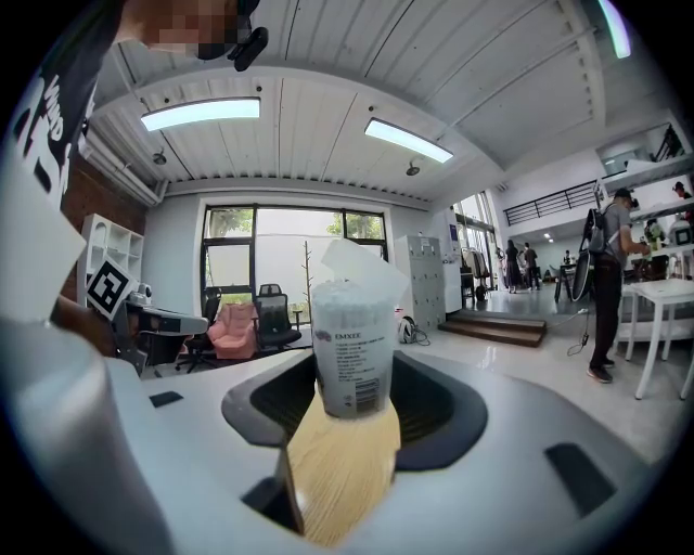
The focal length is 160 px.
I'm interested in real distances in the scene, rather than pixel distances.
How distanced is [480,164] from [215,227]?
485.3 centimetres

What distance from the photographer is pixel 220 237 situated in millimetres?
2391

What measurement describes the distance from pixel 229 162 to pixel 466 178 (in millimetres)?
4181

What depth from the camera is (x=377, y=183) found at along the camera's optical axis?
2913 millimetres

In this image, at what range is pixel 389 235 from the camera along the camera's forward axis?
337.5cm

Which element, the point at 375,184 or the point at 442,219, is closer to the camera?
the point at 375,184

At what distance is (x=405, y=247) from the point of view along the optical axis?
2.875m

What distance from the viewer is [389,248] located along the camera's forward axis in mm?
3383

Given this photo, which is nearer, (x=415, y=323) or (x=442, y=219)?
(x=415, y=323)

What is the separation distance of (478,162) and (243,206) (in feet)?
13.898

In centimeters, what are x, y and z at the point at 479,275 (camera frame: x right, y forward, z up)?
(349.7, 379.2, -12.5)

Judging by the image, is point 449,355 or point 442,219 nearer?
point 449,355

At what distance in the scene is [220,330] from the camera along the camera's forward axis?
5.821 feet

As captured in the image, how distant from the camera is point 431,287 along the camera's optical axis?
2897 mm

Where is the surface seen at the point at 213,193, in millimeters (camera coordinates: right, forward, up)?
(-2373, 2120, 1332)

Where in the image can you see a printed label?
(350, 362)

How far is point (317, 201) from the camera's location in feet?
9.410

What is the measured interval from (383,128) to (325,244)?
217.2 centimetres
